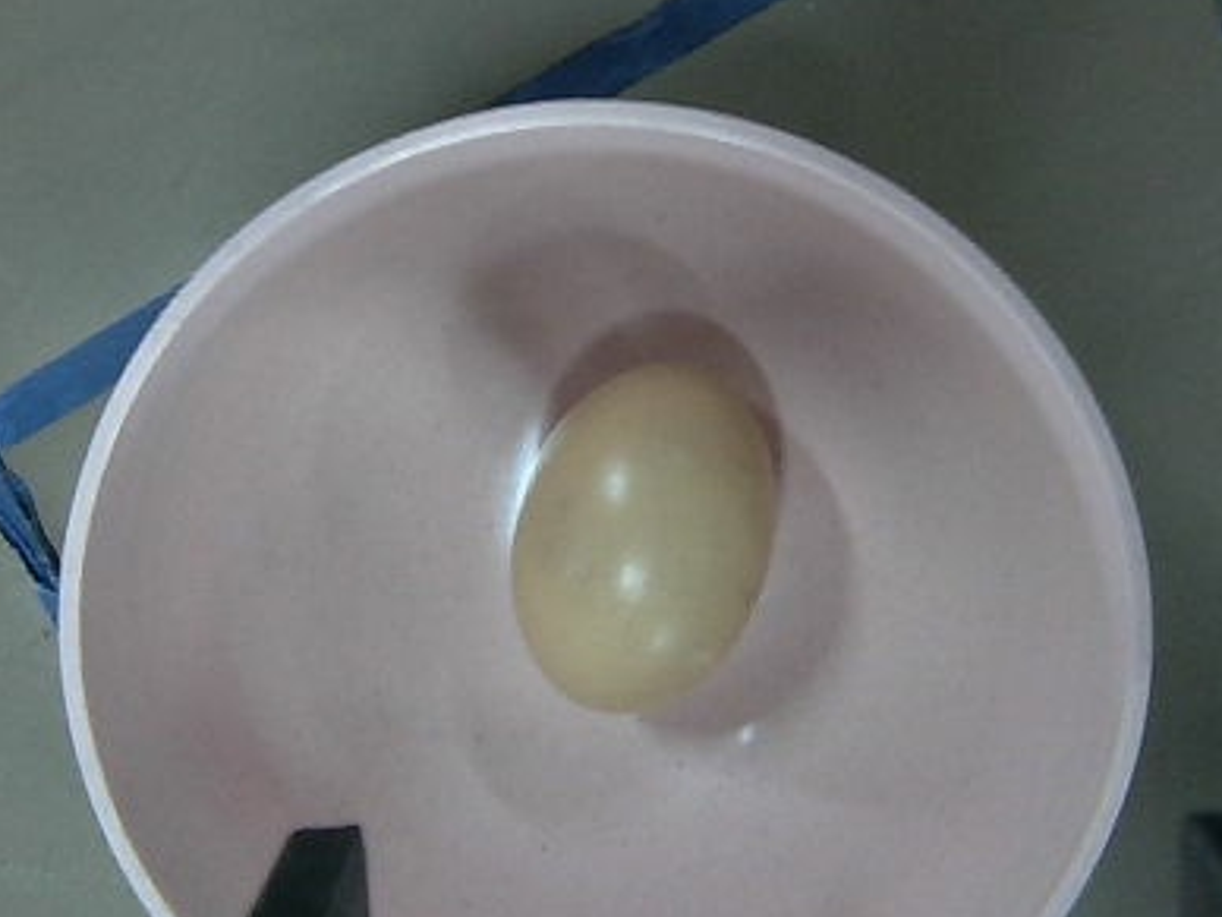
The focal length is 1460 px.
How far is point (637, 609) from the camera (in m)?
0.223
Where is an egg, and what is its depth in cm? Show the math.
Pixel: (647, 524)
Edge pixels: (589, 703), (698, 374)
Apparent size = sqrt((698 - 589)**2 + (703 - 374)**2) = 347 px
Actual size ~ 5.5 cm
Distance = focal length * actual size / apparent size = 1460 * 5.5 / 347 = 23.1 cm
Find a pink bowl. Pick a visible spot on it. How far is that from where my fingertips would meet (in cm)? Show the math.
Where the fingertips would meet: pixel (763, 871), depth ~ 16.0 cm
Pink bowl: pixel (763, 887), depth ~ 23.9 cm
Ahead = object depth - fingertip depth = 23.9 - 16.0 = 7.9 cm
Right of the fingertips ~ 0.6 cm
Down from the fingertips ~ 3.1 cm
Straight-line distance = sqrt(ahead**2 + right**2 + down**2) = sqrt(7.9**2 + 0.6**2 + 3.1**2) = 8.5 cm
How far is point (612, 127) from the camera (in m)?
0.190
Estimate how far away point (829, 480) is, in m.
0.249
